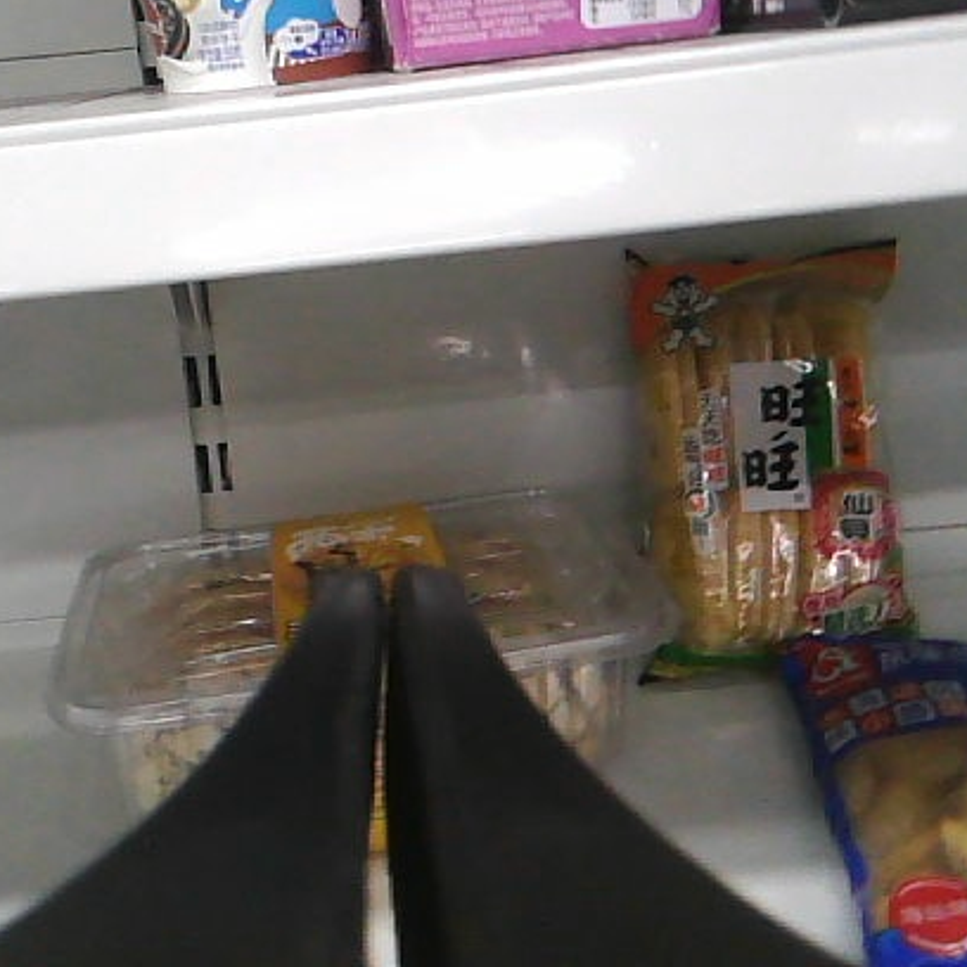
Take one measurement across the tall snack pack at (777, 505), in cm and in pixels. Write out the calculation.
Physical size ≈ 18.4 cm
Edge pixels: (762, 262), (786, 640)
Size in the image = √((786 − 762)² + (640 − 262)²) = 379 px
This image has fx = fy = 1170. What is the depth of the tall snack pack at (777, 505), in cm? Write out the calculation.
Depth = focal length × physical size ÷ size in the image = 1170 × 18.4 ÷ 379 = 56.8 cm
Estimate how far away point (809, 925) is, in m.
0.413
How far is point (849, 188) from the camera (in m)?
0.220
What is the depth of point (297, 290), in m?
0.612
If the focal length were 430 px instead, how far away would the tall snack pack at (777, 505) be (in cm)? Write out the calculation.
Depth = focal length × physical size ÷ size in the image = 430 × 18.4 ÷ 379 = 20.9 cm
